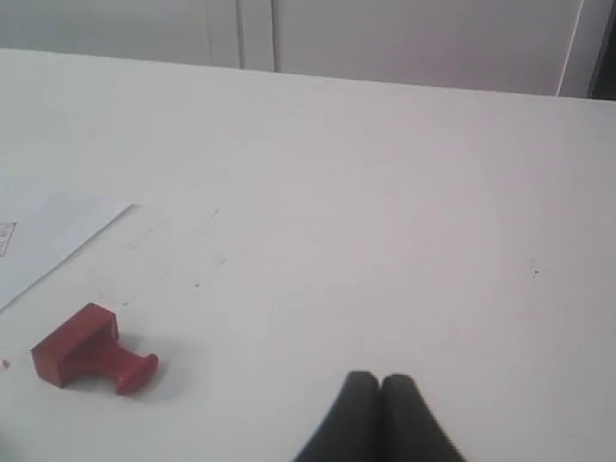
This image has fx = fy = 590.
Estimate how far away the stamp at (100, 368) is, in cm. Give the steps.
Physical size ≈ 5.3 cm
Edge pixels: (59, 327), (127, 395)
Apparent size = √((127 − 59)² + (395 − 327)²) = 96 px
Distance = focal length × physical size ÷ apparent size = 590 × 5.3 ÷ 96 = 32.6 cm
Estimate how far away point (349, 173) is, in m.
0.518
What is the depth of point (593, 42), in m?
0.736
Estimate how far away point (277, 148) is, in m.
0.550
